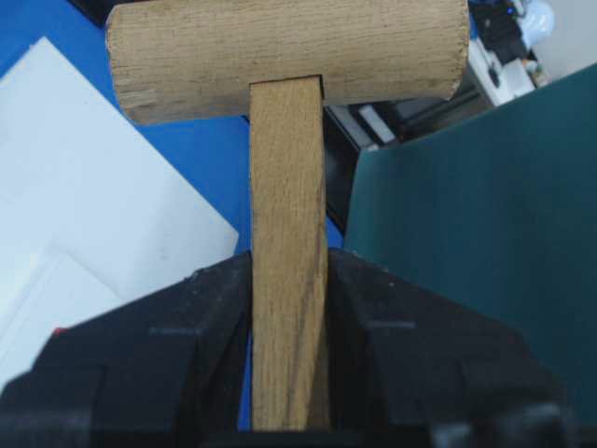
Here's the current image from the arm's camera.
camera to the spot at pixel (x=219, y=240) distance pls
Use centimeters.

About 48.1 cm from the camera.

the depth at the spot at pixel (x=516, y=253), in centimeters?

Around 46.1 cm.

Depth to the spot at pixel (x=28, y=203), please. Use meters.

Approximately 0.353 m.

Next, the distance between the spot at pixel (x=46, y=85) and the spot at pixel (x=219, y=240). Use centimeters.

Roughly 16.9 cm in a straight line.

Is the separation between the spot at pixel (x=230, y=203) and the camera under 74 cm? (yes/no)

yes

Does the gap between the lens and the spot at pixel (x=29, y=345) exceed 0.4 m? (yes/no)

no

